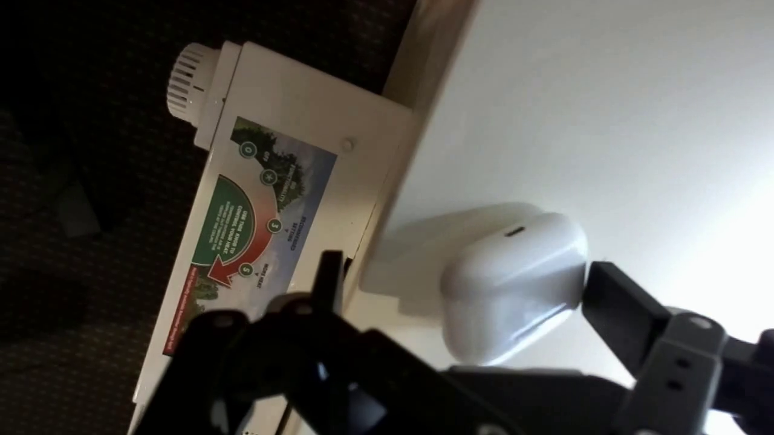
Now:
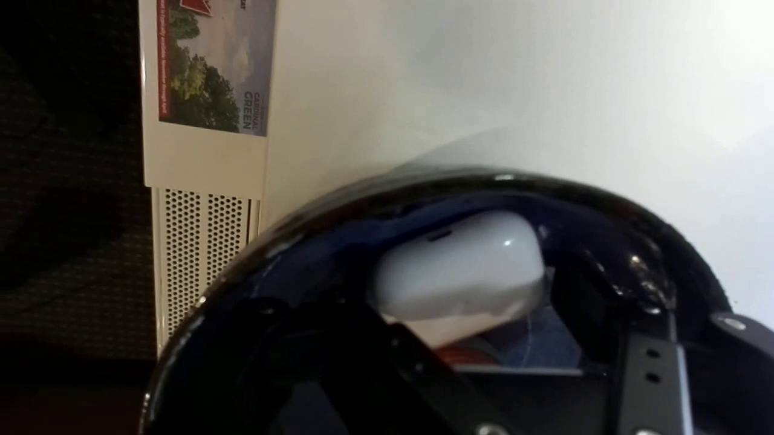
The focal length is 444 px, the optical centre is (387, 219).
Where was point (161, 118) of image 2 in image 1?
[164, 352]
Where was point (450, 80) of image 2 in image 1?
out of view
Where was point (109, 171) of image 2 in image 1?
[90, 265]
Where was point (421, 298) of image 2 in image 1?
out of view
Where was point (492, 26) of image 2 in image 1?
out of view
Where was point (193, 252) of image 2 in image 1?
out of view
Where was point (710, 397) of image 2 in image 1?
on the gripper
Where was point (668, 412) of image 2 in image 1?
on the gripper
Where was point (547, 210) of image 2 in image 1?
out of view
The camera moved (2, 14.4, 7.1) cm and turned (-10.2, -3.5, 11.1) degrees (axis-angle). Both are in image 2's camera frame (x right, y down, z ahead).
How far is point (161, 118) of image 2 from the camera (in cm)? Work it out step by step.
In image 1: (164, 352)
Lens distortion: small
With the camera's turn undone = (164, 352) rotated by (10.2, 3.5, -11.1) degrees = (226, 302)
Parallax in y = 302 − 118 = 184 px
Pixels from centre = 302 − 219 = 83 px
Depth = (focal length × move down − pixels from centre × move ahead) / parallax = (444 × 14.4 − 83 × 7.1) / 184 = (6393.6 − 589.3) / 184 = 5804.3 / 184 = 31.5 cm
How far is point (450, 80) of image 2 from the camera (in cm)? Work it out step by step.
In image 1: out of view, so can't triangulate
Depth by eye ≈ 15.3 cm
